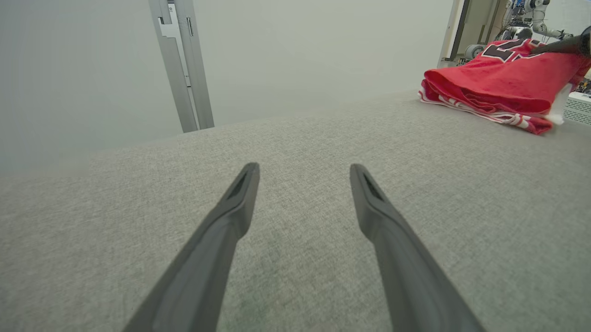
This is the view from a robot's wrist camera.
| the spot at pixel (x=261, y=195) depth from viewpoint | 0.16 metres |
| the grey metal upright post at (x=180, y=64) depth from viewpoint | 0.50 metres |
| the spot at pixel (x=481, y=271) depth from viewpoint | 0.11 metres |
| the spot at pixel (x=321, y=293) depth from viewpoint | 0.10 metres |
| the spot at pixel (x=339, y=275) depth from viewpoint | 0.11 metres |
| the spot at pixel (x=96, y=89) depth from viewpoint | 0.44 metres |
